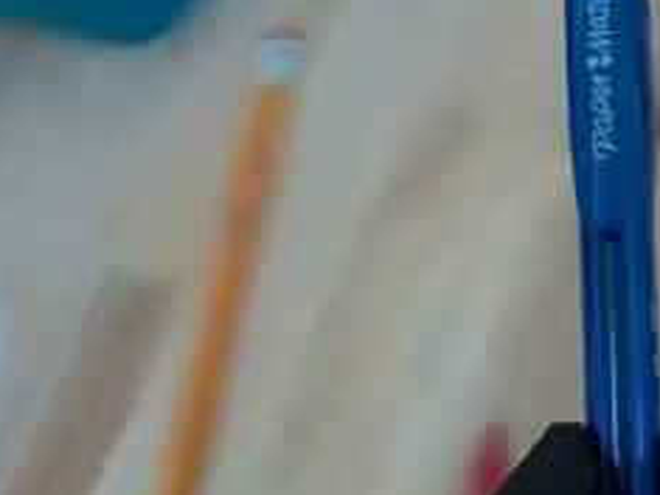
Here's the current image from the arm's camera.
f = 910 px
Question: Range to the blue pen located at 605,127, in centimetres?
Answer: About 9.4 centimetres

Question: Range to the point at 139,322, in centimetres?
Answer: About 26.3 centimetres

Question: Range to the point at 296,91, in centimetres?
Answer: About 27.0 centimetres

